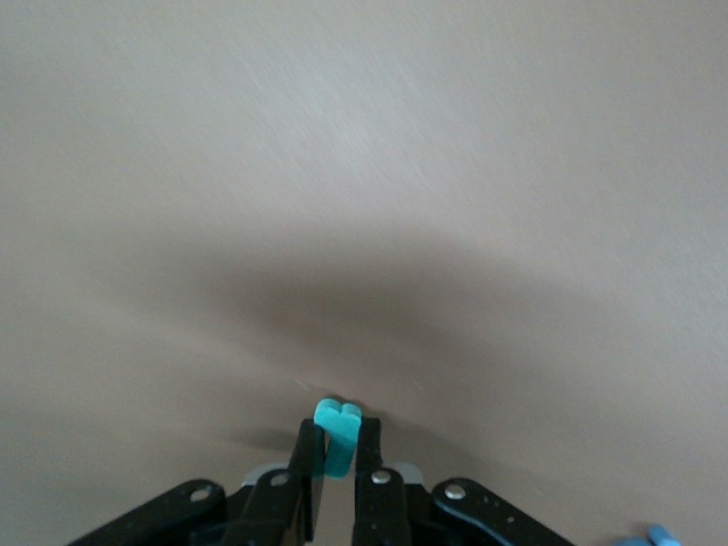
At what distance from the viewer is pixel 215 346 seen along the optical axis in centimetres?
16.1

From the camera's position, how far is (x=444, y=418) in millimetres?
167

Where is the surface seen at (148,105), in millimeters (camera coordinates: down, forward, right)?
(-58, 146, -73)

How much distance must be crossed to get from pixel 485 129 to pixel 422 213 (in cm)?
3.5

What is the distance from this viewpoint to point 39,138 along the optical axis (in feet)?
0.484

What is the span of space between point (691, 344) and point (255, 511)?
0.532 ft

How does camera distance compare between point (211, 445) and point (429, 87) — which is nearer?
point (429, 87)

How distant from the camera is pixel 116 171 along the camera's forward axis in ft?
0.491

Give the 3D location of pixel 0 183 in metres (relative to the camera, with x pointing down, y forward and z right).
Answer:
(-0.032, 0.150, -0.126)

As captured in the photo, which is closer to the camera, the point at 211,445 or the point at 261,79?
the point at 261,79

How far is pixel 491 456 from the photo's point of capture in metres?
0.170

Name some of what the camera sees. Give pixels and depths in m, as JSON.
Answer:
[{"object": "small teal letter", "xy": [338, 439], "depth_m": 0.153}]

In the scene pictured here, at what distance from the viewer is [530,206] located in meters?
0.154

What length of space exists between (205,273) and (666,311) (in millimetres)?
168

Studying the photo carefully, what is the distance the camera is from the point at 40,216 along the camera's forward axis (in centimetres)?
15.2

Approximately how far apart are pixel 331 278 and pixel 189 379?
0.065 metres

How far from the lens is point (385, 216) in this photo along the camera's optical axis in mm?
154

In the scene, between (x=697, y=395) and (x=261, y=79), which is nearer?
(x=261, y=79)
